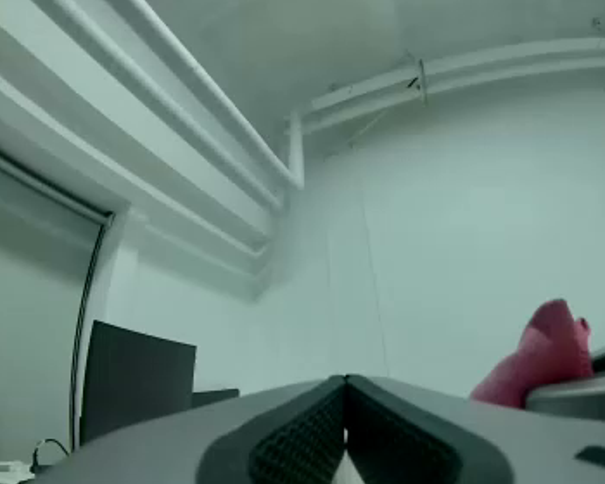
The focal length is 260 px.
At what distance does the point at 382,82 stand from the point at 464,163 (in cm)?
78.1

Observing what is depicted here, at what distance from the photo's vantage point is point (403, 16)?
1.392 m

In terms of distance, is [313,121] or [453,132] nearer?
[453,132]

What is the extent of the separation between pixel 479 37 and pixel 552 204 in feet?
4.634

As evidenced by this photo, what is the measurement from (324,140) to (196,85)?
1.497 m

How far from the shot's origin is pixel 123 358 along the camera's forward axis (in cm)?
60.6

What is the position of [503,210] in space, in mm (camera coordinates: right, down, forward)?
(1169, -195, 1252)

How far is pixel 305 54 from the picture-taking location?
1703 mm

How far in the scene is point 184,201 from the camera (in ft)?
4.593

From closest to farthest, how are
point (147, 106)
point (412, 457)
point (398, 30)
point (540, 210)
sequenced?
point (412, 457), point (147, 106), point (540, 210), point (398, 30)

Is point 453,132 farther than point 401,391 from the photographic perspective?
Yes

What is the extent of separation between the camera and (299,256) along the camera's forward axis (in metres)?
1.822

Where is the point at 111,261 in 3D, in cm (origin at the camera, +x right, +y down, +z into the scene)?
(-77.5, 7.7, 95.3)

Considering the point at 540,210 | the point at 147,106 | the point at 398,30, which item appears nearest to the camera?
the point at 147,106

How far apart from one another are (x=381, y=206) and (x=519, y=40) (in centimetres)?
183.4

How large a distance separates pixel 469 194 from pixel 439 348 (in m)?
0.944

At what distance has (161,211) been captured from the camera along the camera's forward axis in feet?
4.101

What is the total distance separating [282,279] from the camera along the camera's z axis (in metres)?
1.807

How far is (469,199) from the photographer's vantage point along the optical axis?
138.6cm

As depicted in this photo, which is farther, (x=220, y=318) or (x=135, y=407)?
(x=220, y=318)

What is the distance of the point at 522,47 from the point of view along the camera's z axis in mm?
1142

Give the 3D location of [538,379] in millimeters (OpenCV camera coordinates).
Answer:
(117, 71, 90)

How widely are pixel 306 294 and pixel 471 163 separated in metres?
1.401
